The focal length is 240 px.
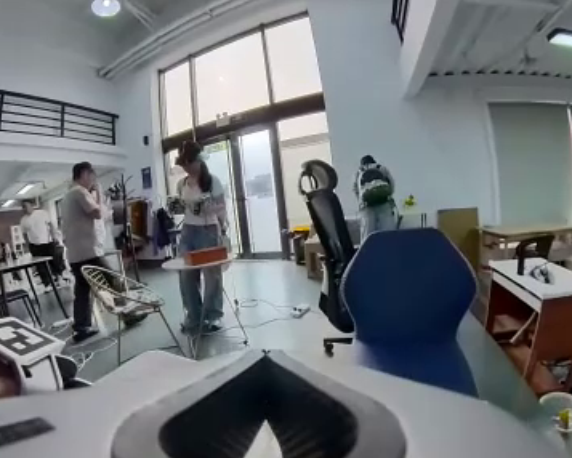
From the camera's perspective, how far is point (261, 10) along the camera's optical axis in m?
3.301

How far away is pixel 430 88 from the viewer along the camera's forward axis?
281.5 cm

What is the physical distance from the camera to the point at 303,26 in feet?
11.347

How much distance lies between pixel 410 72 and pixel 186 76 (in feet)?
13.412

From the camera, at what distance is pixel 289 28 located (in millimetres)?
3534

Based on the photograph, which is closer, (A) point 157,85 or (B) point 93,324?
(B) point 93,324

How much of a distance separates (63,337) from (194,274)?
4.580 feet

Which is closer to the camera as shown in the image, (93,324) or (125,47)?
(93,324)

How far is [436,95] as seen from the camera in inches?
110.27

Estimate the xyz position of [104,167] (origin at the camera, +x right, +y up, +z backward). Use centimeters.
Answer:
(-370.0, 128.6, -414.7)

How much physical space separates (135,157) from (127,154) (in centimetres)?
28.5

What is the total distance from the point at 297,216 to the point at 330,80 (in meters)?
2.177

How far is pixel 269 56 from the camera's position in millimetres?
3710

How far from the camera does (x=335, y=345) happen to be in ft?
4.736

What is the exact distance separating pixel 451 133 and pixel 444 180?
2.099ft

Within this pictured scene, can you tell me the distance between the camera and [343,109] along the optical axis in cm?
326.4

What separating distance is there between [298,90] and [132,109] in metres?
3.537

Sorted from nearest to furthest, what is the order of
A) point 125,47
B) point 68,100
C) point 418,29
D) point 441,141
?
point 418,29 → point 441,141 → point 68,100 → point 125,47

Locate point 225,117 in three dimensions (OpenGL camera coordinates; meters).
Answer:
(-1.076, 2.007, -4.033)

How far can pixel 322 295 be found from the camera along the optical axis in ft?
4.000

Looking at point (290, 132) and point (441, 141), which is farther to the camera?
point (290, 132)

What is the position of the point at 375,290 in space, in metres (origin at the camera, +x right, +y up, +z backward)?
(0.310, -0.211, -0.798)

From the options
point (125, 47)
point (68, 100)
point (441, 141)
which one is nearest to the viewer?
point (441, 141)
